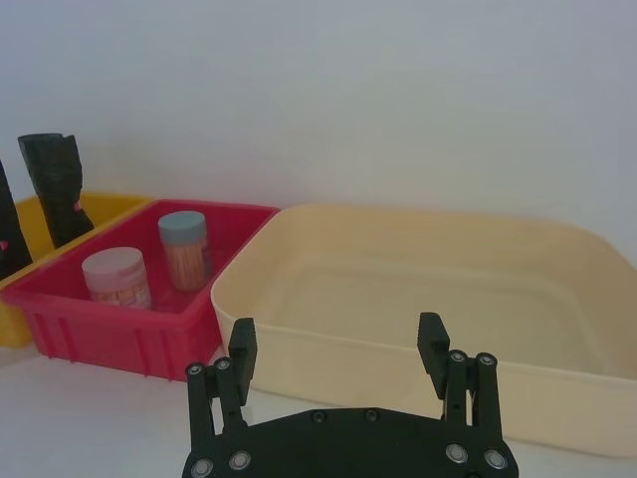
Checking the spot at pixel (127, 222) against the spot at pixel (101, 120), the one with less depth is the spot at pixel (127, 222).
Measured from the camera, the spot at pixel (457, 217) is 46.4 cm away.
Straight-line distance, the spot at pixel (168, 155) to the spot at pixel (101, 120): 11.5 cm.
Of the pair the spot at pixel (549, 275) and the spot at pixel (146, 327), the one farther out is the spot at pixel (549, 275).
